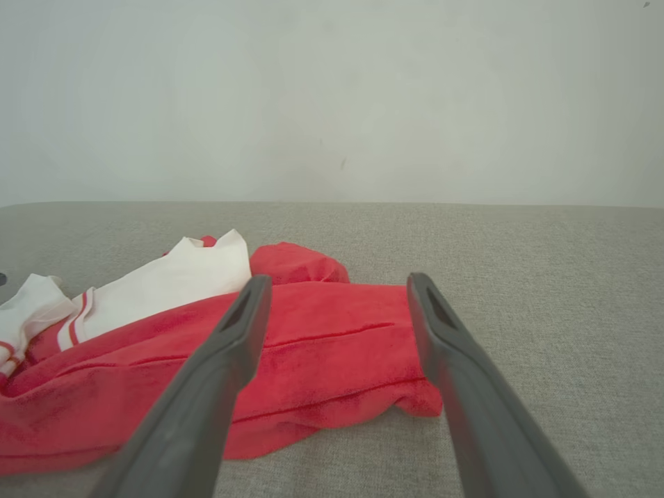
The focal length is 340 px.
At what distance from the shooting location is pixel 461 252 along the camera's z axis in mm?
303

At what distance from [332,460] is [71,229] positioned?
41.6 centimetres

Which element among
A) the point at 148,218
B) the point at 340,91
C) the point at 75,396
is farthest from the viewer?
the point at 340,91

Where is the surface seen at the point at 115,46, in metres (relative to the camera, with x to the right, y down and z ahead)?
(-0.339, -0.316, 0.558)

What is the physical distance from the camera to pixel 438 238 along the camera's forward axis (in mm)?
330

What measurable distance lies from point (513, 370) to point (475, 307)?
56mm

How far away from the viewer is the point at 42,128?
66.1 centimetres

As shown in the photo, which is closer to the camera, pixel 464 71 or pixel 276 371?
pixel 276 371

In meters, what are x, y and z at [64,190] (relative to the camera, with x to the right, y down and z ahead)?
(-0.555, -0.120, 0.727)

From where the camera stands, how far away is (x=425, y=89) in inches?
19.44

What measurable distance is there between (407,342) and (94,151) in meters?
0.72

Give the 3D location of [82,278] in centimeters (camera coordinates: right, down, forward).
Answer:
(-22.8, 2.7, 31.5)

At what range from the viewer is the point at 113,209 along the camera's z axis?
460 mm

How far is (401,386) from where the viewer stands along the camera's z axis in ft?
0.54

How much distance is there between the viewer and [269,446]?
16.8 cm

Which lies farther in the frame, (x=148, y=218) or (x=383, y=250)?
(x=148, y=218)

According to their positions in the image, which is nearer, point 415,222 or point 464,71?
point 415,222

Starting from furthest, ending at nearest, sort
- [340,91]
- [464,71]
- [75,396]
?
1. [340,91]
2. [464,71]
3. [75,396]

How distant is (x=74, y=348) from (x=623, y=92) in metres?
0.64

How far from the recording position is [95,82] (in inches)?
23.40

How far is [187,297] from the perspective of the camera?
0.721 ft

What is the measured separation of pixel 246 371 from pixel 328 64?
1.688 ft

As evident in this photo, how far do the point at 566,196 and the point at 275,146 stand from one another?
475 millimetres
